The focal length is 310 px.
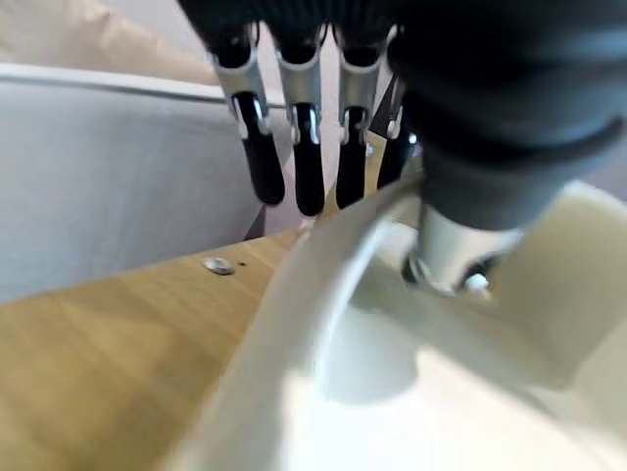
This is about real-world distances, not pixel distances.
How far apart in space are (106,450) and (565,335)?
0.603ft

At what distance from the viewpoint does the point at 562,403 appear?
137 mm

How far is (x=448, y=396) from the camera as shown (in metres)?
0.14

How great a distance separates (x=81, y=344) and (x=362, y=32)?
158 millimetres

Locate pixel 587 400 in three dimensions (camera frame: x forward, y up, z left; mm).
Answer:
(135, -65, -119)

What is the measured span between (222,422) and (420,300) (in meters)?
0.12

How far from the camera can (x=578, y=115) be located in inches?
2.27

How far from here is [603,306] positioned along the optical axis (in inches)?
4.86

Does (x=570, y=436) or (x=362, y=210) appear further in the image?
(x=570, y=436)

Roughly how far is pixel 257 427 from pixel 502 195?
0.08 metres

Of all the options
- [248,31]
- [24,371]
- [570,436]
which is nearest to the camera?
[248,31]

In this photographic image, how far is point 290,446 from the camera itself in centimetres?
7.9

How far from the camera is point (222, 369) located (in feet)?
0.43

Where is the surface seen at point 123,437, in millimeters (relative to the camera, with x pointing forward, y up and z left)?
(106, -64, 68)

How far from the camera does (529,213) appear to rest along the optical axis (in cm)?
6.8

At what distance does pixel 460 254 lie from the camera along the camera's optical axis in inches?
3.58

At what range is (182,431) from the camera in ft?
0.37

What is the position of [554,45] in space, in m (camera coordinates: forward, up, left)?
(0.046, 0.032, -0.036)

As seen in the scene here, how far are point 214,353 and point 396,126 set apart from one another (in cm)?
14.1

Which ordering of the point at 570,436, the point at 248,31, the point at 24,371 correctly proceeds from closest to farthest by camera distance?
the point at 248,31 → the point at 24,371 → the point at 570,436

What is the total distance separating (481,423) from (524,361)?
0.113ft

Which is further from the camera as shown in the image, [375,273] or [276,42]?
[375,273]

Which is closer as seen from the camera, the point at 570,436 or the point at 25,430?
the point at 25,430
